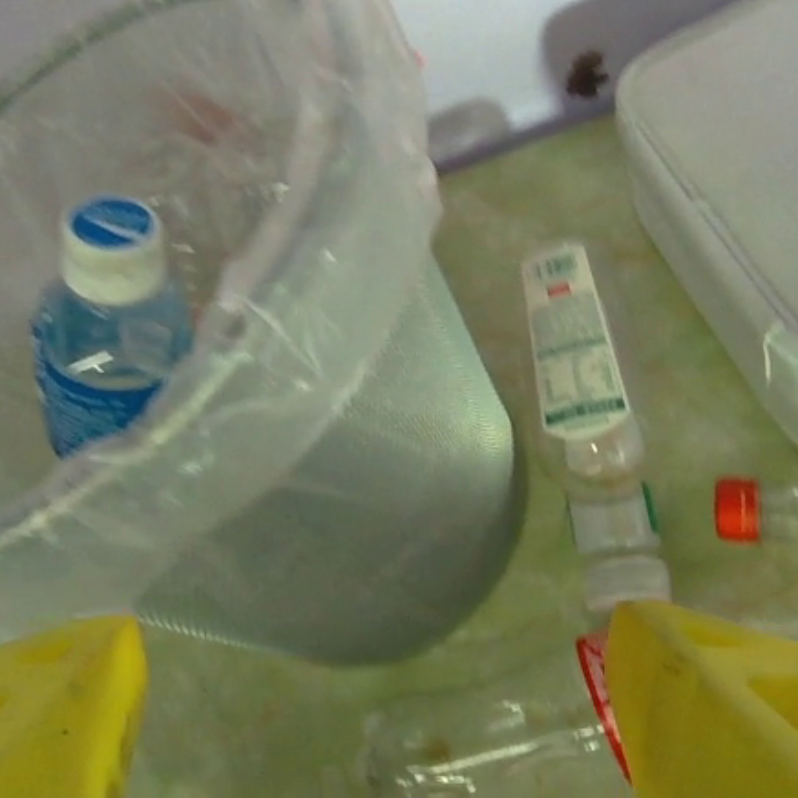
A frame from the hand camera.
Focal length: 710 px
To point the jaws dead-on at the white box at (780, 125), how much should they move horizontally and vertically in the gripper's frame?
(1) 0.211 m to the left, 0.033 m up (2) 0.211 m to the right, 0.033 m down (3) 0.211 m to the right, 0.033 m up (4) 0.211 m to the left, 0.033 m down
3
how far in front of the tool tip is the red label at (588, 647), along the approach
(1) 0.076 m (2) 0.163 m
2
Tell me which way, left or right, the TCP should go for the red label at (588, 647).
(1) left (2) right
2
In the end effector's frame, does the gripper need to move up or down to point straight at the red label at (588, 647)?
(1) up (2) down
2
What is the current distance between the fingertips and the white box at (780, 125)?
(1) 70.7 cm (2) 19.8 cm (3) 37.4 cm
3
